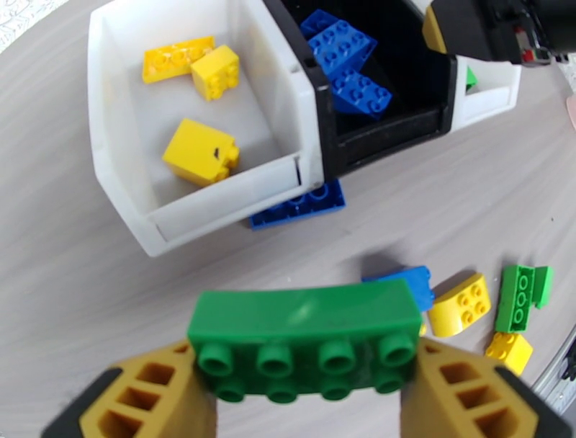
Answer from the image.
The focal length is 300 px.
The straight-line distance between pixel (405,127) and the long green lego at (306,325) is 17.0 centimetres.
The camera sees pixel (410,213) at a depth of 23.3 centimetres.
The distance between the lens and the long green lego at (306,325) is 7.0 centimetres.
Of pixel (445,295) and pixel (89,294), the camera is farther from pixel (445,295).
